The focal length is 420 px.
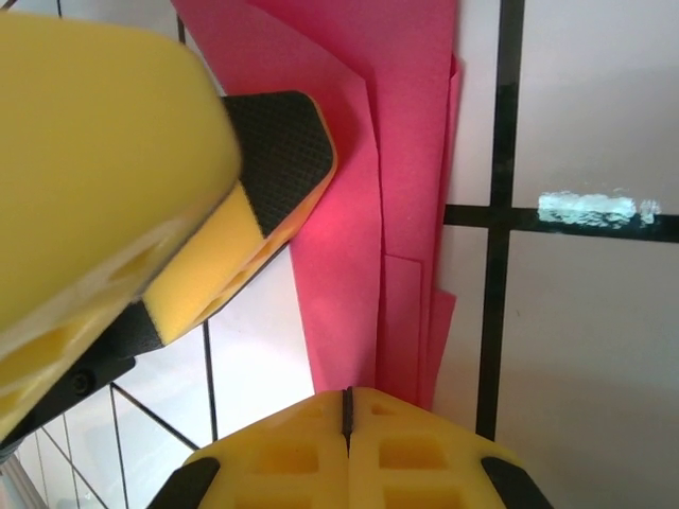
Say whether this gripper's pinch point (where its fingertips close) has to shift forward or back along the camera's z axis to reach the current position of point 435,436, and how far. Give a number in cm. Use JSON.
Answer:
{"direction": "back", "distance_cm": 2.4}

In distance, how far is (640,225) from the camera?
0.199 feet

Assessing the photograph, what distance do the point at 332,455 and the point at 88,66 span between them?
5.8cm

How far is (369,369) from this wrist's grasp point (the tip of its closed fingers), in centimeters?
1.1

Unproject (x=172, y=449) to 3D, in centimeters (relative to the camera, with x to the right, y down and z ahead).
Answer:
(-7.3, 8.4, 18.3)

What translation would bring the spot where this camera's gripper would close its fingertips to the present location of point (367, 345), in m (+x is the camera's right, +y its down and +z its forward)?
(0.004, -0.015, 0.002)

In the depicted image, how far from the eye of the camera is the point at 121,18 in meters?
0.150

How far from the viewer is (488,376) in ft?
0.263

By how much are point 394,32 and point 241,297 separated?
0.279 feet

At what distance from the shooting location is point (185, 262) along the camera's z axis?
9.0 centimetres

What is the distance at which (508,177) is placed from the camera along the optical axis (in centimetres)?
7.2

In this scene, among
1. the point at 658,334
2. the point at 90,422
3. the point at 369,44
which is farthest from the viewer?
the point at 90,422

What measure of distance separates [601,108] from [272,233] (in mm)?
60

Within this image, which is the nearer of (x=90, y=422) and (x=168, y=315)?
(x=168, y=315)

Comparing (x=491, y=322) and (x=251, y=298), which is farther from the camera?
(x=251, y=298)

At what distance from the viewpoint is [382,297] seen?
0.301 ft

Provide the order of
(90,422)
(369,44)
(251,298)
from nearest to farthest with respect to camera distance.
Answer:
(369,44) < (251,298) < (90,422)

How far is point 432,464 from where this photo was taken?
7.0 centimetres

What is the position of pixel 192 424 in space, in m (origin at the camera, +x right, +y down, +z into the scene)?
(-0.058, 0.066, 0.166)

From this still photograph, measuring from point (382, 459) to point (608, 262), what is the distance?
0.048 metres

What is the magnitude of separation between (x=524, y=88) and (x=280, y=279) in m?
0.075

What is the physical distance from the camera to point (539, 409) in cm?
7.5

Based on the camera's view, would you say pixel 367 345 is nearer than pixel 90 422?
Yes

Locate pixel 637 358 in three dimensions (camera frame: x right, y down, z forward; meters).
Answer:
(0.046, 0.015, 0.064)

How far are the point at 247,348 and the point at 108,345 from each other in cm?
4.0

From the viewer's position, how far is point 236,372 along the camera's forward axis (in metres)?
0.139

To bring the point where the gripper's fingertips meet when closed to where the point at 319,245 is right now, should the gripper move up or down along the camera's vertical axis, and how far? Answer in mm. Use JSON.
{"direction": "up", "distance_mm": 38}
